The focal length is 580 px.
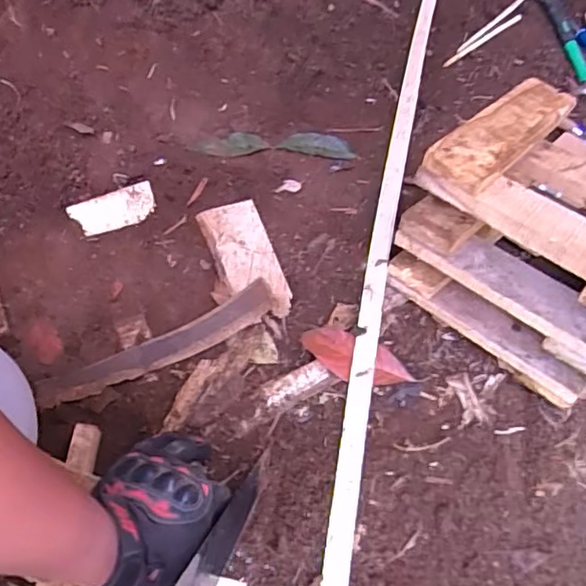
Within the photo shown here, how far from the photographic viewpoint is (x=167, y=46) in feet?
2.700

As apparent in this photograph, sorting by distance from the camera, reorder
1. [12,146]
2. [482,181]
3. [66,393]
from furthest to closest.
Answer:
[12,146] → [66,393] → [482,181]

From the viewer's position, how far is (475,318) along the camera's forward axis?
2.177ft

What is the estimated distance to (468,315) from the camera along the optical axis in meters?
0.665

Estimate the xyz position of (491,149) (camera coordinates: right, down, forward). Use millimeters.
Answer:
(193, -141, 579)

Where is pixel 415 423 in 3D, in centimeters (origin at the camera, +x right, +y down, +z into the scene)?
(12.9, 13.8, 62.3)

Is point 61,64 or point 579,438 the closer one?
point 579,438

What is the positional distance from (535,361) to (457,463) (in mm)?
135

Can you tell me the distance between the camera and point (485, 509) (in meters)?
0.583

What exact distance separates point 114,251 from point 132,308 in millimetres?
92

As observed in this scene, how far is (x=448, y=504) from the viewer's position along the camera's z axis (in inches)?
22.85

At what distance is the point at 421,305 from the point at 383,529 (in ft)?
0.834

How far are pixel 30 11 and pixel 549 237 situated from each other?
0.722 metres

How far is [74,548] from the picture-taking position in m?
0.357

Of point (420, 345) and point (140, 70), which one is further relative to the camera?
point (140, 70)

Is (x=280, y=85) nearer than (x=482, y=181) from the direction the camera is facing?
No

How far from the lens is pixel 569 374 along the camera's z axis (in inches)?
23.92

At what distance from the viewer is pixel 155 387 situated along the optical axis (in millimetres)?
621

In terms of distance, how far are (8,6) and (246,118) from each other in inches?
14.10

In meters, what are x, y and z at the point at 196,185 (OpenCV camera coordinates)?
(-0.128, -0.142, 0.751)

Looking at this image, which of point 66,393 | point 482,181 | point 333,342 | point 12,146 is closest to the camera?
point 482,181

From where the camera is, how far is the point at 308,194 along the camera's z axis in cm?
78.8

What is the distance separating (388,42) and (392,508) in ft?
2.310
